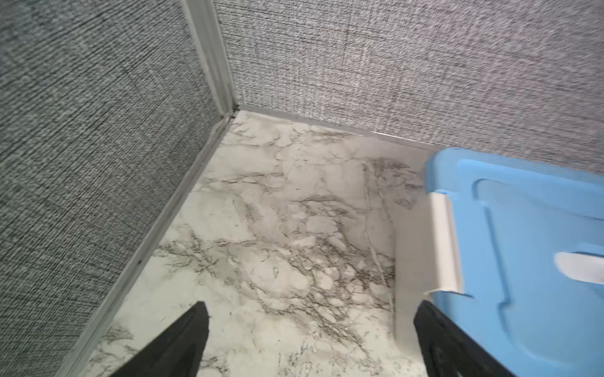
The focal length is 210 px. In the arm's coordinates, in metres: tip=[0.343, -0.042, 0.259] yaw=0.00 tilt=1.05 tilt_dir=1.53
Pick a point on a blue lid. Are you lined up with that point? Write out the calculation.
Blue lid: at (529, 208)
Spot straight below the gripper: (297, 333)
Offset right in the image ≈ 0.242 m
Offset up in the image ≈ 0.101 m
Image right, in the arm's axes = (cos(yaw), sin(yaw)) = (cos(0.00), sin(0.00)) = (1.000, 0.000)
Image up, in the arm's axes = (-sin(yaw), cos(yaw)) = (0.000, 1.000)
Move = offset right * image right + offset up * image up = 0.242 * (1.000, 0.000) + 0.101 * (0.000, 1.000) = (0.242, 0.101) m
Target = tip + move = (0.343, -0.042) + (0.242, 0.101) = (0.585, 0.059) m
Length of the move = sqrt(0.242^2 + 0.101^2) = 0.262 m
Lined up (within 0.02 m)? 0.262 >= 0.02, so no
